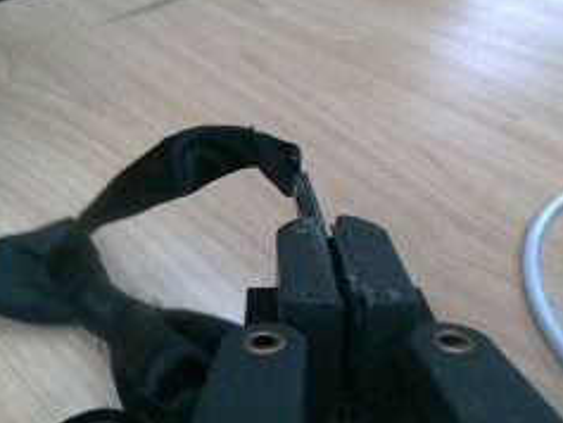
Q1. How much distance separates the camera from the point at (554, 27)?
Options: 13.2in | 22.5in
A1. 13.2in

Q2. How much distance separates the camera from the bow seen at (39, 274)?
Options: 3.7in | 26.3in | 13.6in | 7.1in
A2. 7.1in

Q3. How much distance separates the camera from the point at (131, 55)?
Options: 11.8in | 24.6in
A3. 11.8in

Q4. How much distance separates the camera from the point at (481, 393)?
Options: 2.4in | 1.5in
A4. 2.4in

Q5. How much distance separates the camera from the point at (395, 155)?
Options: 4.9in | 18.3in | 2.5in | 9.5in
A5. 9.5in

